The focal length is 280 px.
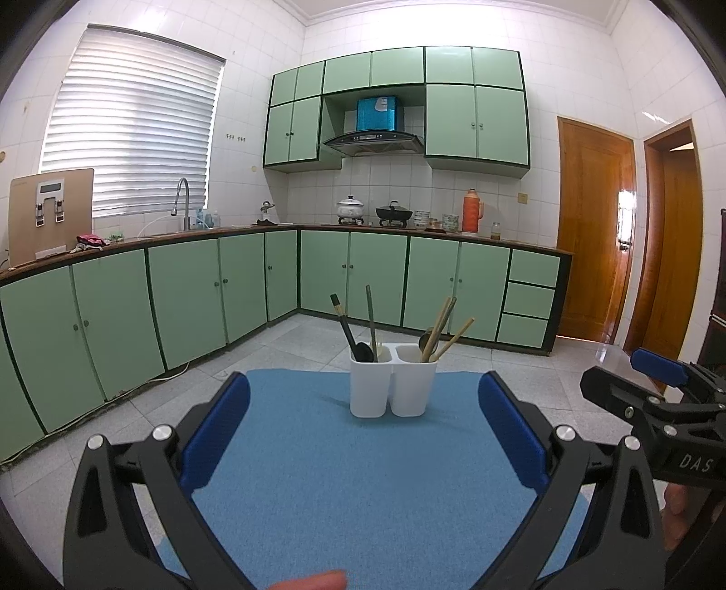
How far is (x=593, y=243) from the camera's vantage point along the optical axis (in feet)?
6.016

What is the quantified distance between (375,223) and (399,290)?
82.6cm

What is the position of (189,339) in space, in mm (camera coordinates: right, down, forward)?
(-1004, 234, 1367)

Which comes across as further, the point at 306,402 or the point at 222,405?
the point at 306,402

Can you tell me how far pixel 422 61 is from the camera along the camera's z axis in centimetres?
158.1

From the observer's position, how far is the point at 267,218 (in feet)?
8.270

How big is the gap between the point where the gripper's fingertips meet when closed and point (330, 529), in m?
0.276

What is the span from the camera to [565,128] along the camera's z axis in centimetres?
164.6

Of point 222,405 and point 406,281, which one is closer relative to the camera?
point 222,405

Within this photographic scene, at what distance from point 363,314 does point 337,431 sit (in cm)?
179.4

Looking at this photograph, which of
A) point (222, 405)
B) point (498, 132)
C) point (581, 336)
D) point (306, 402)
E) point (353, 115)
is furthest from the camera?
point (353, 115)

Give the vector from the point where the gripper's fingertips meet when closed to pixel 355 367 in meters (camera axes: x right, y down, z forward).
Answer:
(-0.014, 0.076, 0.311)

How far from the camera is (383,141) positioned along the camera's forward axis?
1.933 meters

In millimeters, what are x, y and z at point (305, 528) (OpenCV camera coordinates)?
(-73, 279, 250)

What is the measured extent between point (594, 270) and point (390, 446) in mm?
2567

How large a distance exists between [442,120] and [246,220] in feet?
6.091

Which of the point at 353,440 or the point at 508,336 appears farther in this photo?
the point at 508,336

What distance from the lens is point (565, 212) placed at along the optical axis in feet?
6.156

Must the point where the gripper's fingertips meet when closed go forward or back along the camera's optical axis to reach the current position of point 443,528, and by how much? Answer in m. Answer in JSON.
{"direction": "forward", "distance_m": 0.120}

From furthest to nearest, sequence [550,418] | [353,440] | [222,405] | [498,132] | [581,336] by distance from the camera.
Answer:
1. [581,336]
2. [498,132]
3. [550,418]
4. [353,440]
5. [222,405]

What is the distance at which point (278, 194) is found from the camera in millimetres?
2672

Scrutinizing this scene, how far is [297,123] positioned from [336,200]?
0.864 meters

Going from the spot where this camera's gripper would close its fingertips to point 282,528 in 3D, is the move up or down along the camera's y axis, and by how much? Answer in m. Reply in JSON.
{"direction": "down", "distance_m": 0.245}

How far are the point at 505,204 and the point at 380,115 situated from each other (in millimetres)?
1294

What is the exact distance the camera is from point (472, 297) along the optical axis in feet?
6.115

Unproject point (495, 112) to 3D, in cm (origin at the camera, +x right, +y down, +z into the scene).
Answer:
(94.2, -134.6, 152.2)

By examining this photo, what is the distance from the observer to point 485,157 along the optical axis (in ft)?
5.440
